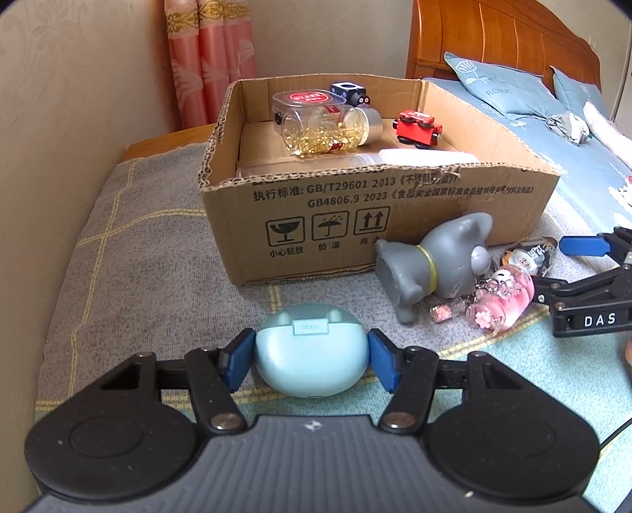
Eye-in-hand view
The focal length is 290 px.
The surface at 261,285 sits 186 mm from the camera.
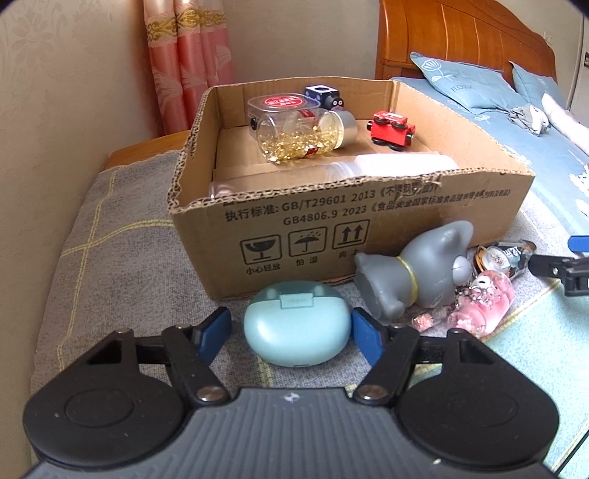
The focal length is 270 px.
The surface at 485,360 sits 67 mm from the camera.
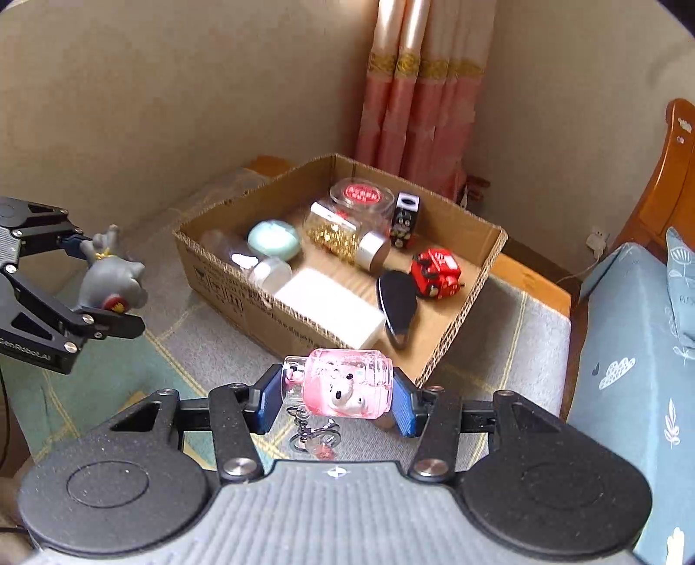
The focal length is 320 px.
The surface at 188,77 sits 329 mm from the camera.
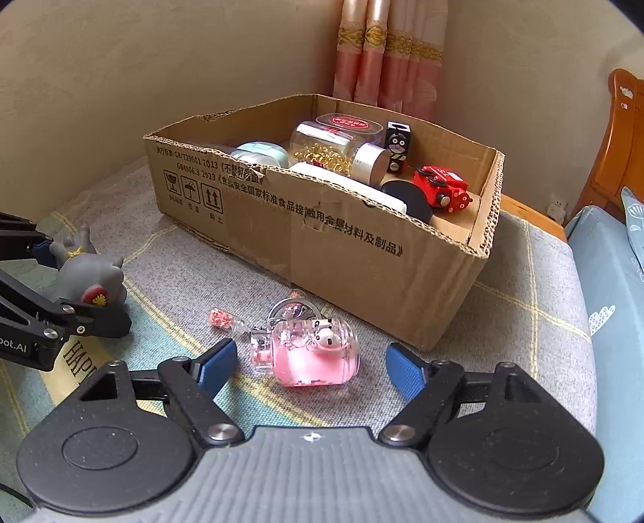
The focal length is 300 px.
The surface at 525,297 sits 205 mm from the camera.
